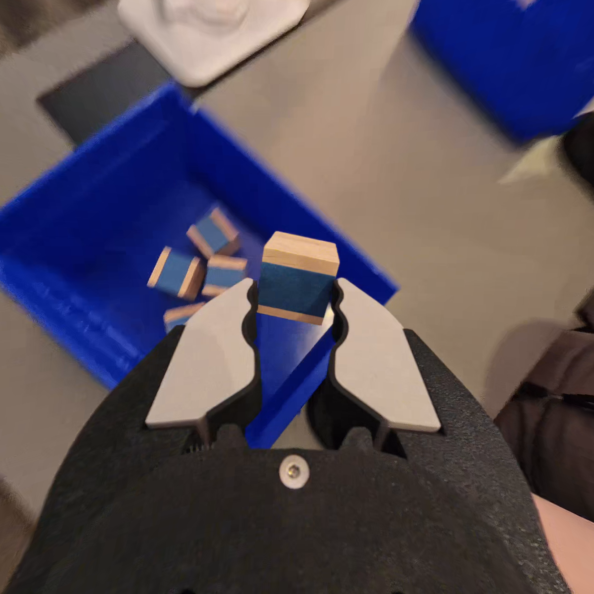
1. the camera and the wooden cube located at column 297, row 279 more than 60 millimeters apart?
Yes.
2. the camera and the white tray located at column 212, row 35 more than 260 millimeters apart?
Yes.
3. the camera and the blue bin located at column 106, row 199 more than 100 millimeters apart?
Yes.
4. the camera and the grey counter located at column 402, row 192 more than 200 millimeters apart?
Yes.
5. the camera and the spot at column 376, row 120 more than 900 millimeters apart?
No.
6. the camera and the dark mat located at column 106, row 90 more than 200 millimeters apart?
Yes.
